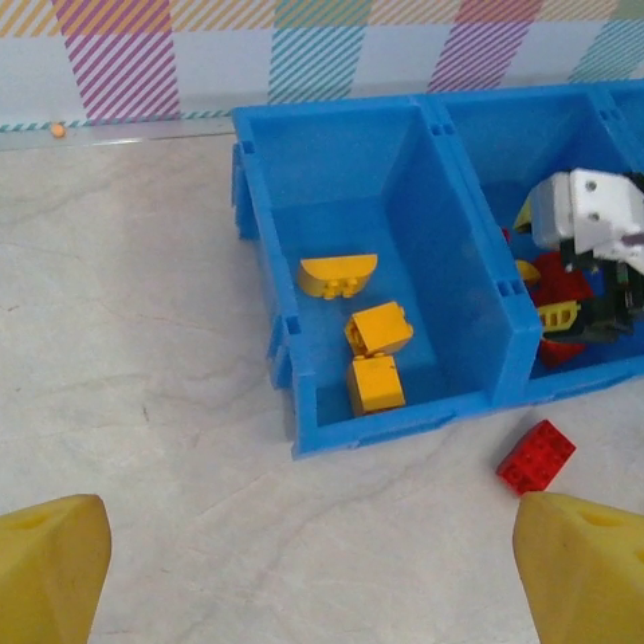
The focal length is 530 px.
sideways offset the blue bin at (x=411, y=180) vs gripper
(in m) Number only. Use signs: + is right. +0.087
From fingertips to the yellow lego at (x=377, y=329), what's the distance? (in m) Number only. 0.318
What's the forward offset of the blue bin at (x=411, y=180) from the fingertips along the tool axis? (in m) Number only. 0.376
